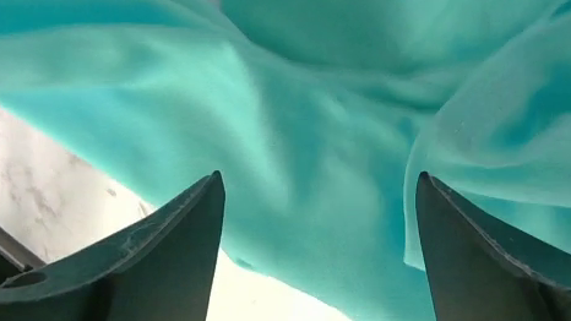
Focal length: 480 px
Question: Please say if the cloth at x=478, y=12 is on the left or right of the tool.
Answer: Right

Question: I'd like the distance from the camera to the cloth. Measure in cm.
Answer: Approximately 19.1cm

